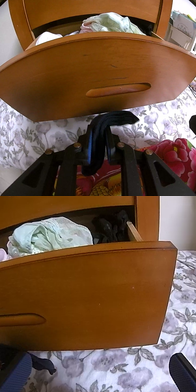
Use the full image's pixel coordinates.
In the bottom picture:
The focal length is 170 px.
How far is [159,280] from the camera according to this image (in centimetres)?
15.4

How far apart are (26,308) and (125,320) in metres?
0.117

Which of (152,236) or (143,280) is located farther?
(152,236)

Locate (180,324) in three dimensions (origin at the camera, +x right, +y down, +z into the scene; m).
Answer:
(0.216, 0.077, 0.388)

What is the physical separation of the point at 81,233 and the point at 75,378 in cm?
29.0

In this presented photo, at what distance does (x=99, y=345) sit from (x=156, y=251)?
150 mm

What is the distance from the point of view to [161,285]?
0.158 metres

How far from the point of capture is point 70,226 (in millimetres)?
274

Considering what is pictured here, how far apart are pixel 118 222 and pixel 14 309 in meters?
0.252

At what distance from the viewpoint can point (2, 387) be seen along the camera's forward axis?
0.068 meters

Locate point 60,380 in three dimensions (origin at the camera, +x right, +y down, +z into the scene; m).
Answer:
(-0.081, 0.185, 0.315)

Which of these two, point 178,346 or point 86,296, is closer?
point 86,296

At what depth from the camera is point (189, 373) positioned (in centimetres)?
7.7

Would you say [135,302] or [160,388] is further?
[160,388]

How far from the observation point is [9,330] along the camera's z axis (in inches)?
8.22

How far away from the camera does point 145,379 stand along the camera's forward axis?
0.971ft

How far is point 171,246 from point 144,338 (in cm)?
13.1

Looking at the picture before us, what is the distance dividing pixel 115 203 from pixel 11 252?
210 millimetres

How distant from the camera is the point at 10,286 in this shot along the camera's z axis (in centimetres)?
15.9

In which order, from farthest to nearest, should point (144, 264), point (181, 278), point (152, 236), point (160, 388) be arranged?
point (181, 278), point (152, 236), point (160, 388), point (144, 264)

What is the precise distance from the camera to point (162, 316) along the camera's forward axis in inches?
7.34

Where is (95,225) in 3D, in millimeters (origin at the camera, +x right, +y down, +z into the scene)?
(-5, -158, 358)

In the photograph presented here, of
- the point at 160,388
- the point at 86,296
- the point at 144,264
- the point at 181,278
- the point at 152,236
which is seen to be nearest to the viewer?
the point at 144,264
